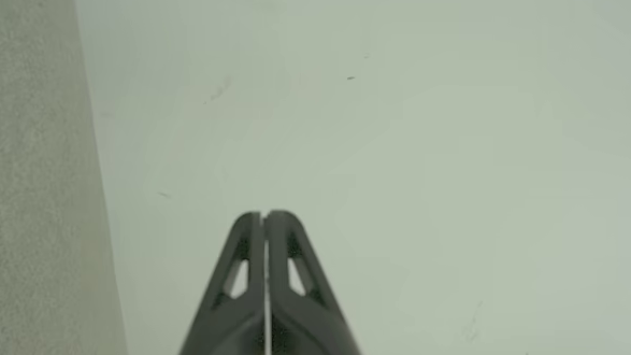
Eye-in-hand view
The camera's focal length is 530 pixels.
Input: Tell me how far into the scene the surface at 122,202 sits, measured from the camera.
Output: 71.4 cm
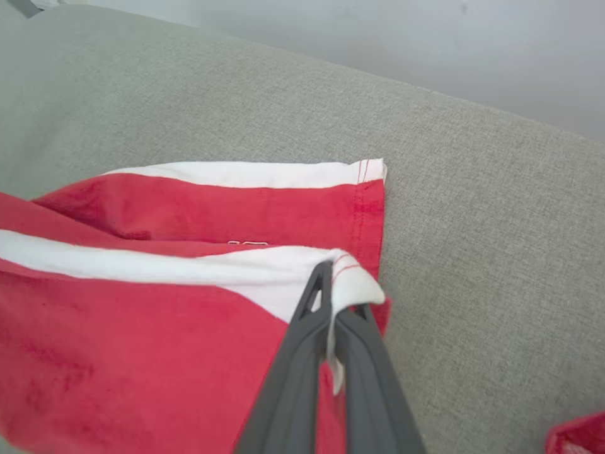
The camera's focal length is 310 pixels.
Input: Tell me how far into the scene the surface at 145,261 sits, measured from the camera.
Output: 19.2 cm
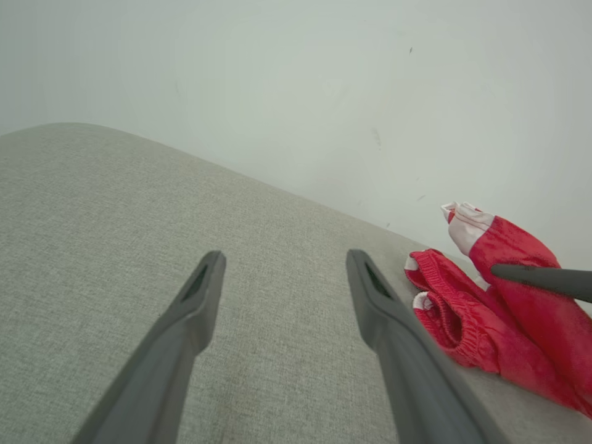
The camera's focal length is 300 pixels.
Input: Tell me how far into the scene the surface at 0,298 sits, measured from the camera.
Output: 15.6 cm
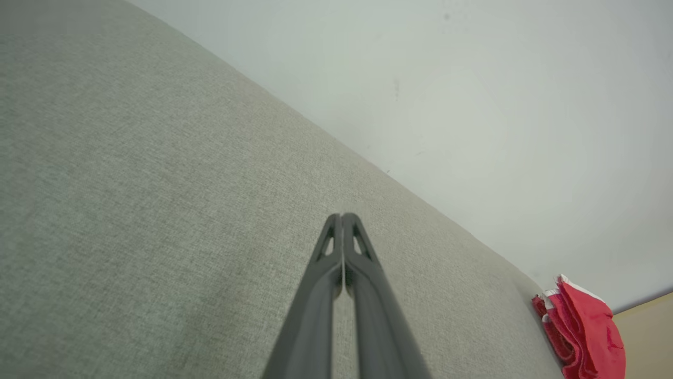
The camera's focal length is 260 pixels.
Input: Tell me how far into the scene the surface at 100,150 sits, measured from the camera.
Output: 14.8 cm
